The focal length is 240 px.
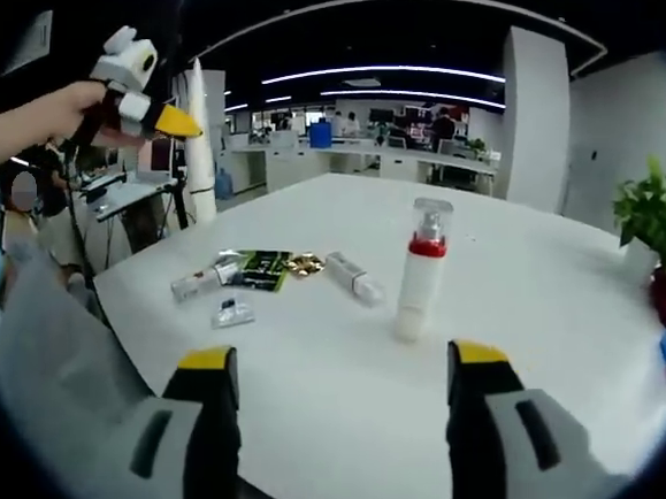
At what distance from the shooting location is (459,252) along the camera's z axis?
0.467 metres

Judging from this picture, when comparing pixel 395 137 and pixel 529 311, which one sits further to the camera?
pixel 395 137

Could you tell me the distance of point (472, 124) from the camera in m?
4.327

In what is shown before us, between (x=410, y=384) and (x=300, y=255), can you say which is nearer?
(x=410, y=384)

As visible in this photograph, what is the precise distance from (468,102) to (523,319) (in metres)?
6.004

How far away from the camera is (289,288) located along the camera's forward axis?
0.372m

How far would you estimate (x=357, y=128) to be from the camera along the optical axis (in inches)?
202.43

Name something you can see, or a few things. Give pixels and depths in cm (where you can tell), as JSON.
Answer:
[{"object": "green sachet", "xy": [258, 268], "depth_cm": 41.2}, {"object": "small white tube", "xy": [357, 276], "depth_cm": 34.9}, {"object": "red collar", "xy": [428, 247], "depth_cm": 21.7}, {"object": "potted plant", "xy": [655, 213]}, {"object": "white table", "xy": [321, 402], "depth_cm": 20.2}, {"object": "small clear sachet", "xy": [231, 311]}]

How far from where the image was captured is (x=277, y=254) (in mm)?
454

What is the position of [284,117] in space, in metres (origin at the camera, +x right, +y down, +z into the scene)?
(-1.154, -3.059, 4.963)

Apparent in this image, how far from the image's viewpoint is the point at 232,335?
0.912 feet

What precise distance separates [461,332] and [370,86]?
20.446ft

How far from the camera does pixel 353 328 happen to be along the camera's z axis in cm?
29.6

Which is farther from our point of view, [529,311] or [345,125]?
[345,125]

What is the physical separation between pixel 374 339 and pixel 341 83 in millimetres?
6089

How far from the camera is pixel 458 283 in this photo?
1.213 feet

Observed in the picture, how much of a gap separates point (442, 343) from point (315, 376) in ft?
0.516

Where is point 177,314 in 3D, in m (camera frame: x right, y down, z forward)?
(-0.233, 0.099, 0.299)
